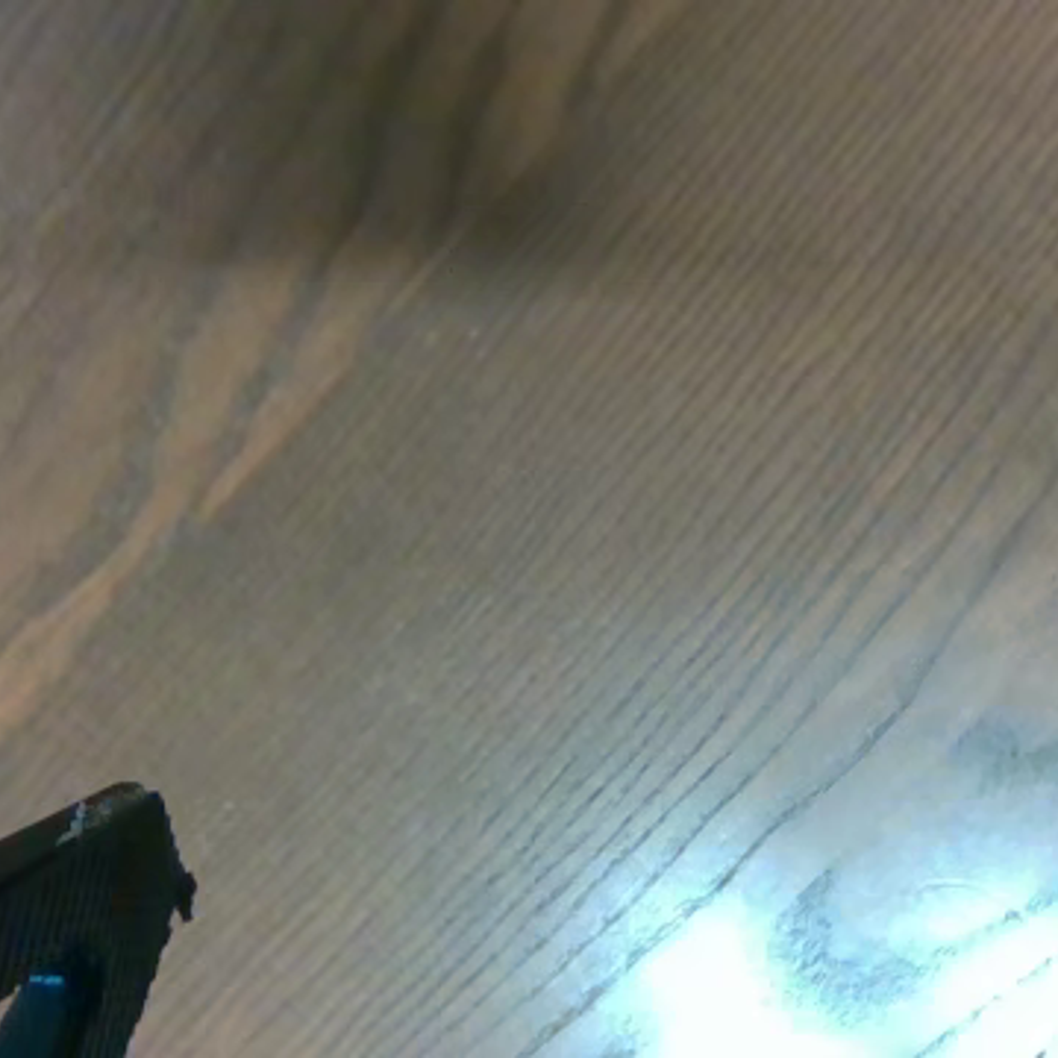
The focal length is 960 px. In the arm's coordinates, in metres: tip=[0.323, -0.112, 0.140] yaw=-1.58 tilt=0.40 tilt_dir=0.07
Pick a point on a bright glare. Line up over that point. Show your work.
Bright glare: pixel (777, 956)
Where the gripper would land: (642, 643)
Offset right in the image: about 0.037 m
Offset up in the image: about -0.083 m
Image right, in the arm's axes = (cos(yaw), sin(yaw)) = (cos(-1.58), sin(-1.58)) = (-0.009, -1.000)
Image up, in the arm's axes = (-sin(yaw), cos(yaw)) = (1.000, -0.009)
Move = offset right * image right + offset up * image up = 0.037 * (-0.009, -1.000) + (-0.083) * (1.000, -0.009) = (-0.083, -0.036) m
Goal = tip + move = (0.323, -0.112) + (-0.083, -0.036) = (0.240, -0.148) m
Distance to move = sqrt((-0.083)^2 + (-0.036)^2) = 0.090 m
Lined up already (within 0.02 m)? 0.090 >= 0.02, so no
